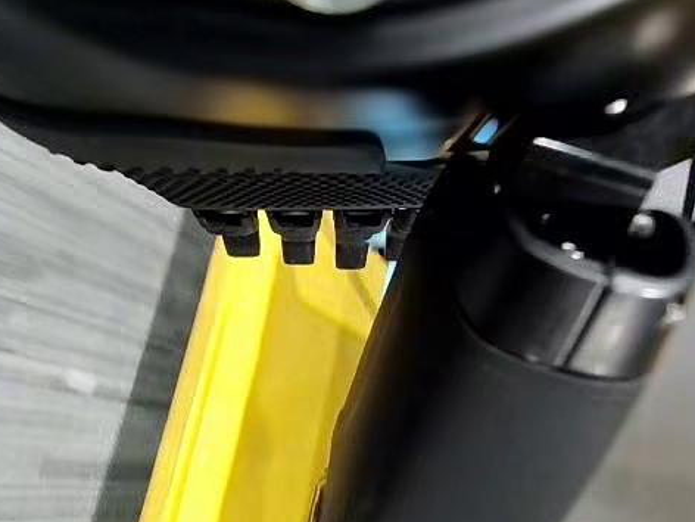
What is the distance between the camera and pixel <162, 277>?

76.3 centimetres

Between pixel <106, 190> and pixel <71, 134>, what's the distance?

69.8 centimetres

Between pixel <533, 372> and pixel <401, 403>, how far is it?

2.3 centimetres

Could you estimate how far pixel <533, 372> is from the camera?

6.2 centimetres

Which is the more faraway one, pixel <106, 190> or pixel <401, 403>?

pixel <106, 190>

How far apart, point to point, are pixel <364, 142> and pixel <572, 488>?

6.3 centimetres

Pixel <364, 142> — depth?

6.8 centimetres

